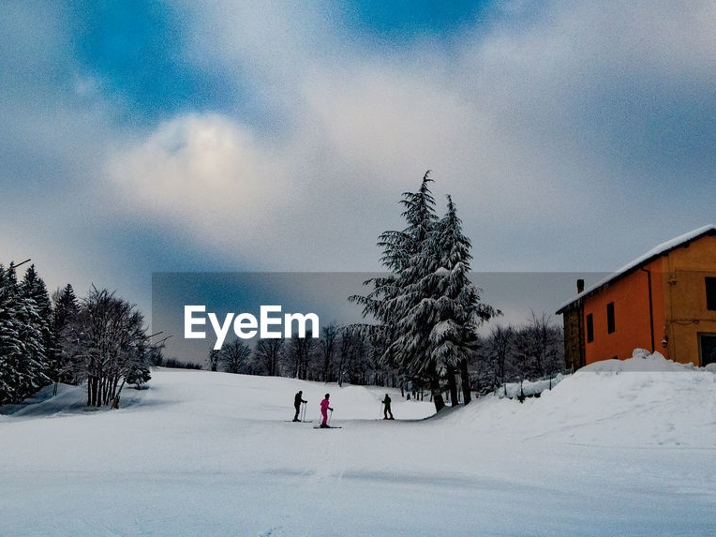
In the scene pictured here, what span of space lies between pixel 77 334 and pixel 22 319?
4270mm

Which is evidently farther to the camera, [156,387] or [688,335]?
[156,387]

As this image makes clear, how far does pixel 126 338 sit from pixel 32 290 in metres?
15.9

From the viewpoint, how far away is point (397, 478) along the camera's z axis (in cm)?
959

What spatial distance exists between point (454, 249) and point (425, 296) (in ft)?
7.84

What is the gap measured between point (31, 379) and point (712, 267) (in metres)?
46.4

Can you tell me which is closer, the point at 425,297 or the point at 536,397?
the point at 536,397

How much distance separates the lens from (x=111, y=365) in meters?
40.3

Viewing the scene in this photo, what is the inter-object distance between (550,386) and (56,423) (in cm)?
1849

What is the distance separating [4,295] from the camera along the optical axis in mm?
42383

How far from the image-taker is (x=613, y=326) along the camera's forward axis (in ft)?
89.8

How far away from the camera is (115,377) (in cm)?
4076

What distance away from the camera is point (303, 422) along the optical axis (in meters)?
25.1

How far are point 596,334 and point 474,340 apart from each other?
821 centimetres

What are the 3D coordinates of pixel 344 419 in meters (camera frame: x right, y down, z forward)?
(-0.74, 7.97, 28.81)

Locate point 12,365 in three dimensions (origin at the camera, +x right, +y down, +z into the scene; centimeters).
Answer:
(-2603, 748, 4092)

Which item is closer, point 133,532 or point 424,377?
point 133,532

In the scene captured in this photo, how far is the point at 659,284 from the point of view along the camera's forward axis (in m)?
24.0

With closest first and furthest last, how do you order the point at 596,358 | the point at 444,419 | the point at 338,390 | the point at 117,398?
the point at 444,419, the point at 596,358, the point at 117,398, the point at 338,390

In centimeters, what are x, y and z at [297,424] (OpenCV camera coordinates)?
(-266, 689, 2406)

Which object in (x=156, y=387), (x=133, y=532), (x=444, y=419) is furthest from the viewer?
(x=156, y=387)

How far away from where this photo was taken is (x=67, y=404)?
43.7m

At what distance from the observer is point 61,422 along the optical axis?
68.9 feet
